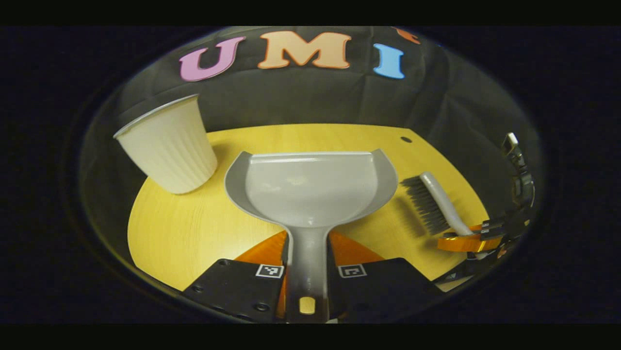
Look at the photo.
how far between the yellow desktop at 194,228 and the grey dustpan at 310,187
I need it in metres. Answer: Approx. 0.238 m
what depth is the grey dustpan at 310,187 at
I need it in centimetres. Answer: Approx. 17.6 cm
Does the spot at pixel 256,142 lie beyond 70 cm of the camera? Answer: Nope
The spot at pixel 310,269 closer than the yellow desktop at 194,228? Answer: Yep
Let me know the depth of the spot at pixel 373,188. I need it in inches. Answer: Approx. 6.5 in
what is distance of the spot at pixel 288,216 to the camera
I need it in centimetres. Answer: Approx. 15.5 cm
